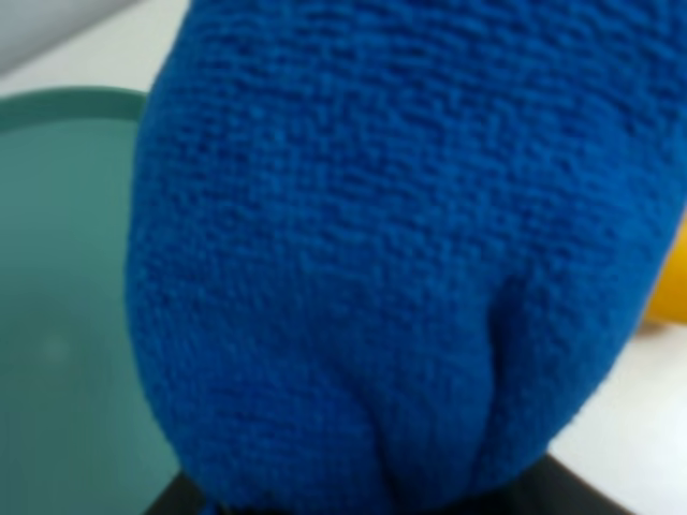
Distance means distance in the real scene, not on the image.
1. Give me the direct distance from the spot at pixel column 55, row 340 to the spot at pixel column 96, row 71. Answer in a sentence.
distance from the spot at pixel column 55, row 340 to the spot at pixel column 96, row 71 is roughly 12.7 cm
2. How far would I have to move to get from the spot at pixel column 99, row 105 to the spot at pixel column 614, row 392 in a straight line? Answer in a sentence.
The estimated distance from the spot at pixel column 614, row 392 to the spot at pixel column 99, row 105 is 24.8 cm.
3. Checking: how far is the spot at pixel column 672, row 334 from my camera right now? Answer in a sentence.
In camera coordinates, the spot at pixel column 672, row 334 has a depth of 27.1 cm.
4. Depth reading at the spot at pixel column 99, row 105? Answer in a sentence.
The spot at pixel column 99, row 105 has a depth from the camera of 29.0 cm.
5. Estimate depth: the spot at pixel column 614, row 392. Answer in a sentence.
Judging by eye, the spot at pixel column 614, row 392 is 26.2 cm from the camera.
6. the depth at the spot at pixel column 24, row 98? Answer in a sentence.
Along the camera's viewing axis, the spot at pixel column 24, row 98 is 29.0 cm out.
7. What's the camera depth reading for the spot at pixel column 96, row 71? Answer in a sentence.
The spot at pixel column 96, row 71 lies at roughly 30.7 cm from the camera.
